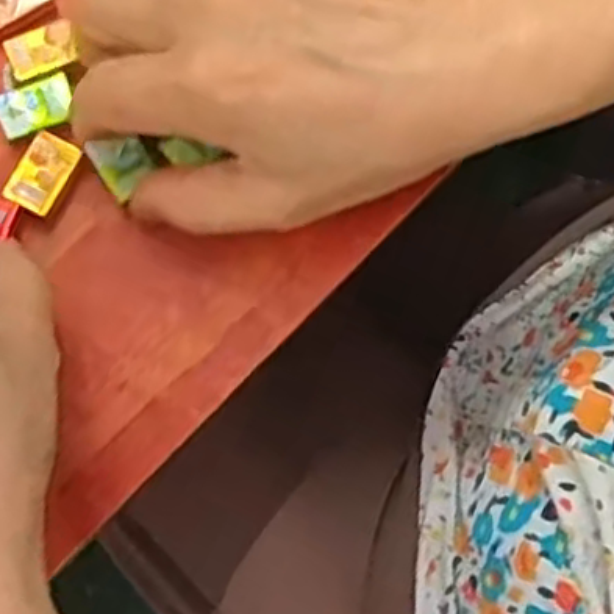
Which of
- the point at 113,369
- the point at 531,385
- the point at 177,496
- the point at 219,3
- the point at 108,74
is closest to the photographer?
the point at 219,3

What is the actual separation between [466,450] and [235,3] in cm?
21.4

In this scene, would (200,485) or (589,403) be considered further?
(200,485)

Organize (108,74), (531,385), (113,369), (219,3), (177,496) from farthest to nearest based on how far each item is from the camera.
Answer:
(177,496) → (531,385) → (113,369) → (108,74) → (219,3)

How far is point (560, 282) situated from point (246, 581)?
7.13 inches

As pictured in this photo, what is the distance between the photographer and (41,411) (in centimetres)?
22.7

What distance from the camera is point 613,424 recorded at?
307mm

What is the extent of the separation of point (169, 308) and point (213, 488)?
10.0 centimetres

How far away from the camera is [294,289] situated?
0.985 ft

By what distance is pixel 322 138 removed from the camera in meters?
0.244

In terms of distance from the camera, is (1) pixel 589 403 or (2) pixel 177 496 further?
(2) pixel 177 496

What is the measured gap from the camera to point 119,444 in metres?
0.291

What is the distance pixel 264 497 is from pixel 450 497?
0.072 m

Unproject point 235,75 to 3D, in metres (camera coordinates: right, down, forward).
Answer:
(-0.019, -0.060, 0.236)

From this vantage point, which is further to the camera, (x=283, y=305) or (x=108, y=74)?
(x=283, y=305)

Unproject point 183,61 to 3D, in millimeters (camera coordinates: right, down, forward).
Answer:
(-32, -64, 237)

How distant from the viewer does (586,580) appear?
304mm

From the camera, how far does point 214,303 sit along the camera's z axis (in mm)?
299

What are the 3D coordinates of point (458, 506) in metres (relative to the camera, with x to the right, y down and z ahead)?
(0.057, 0.075, 0.353)

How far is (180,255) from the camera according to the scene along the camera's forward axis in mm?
300

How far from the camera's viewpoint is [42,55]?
0.998ft

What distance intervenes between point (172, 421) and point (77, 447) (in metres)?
0.030

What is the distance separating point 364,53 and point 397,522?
0.201m
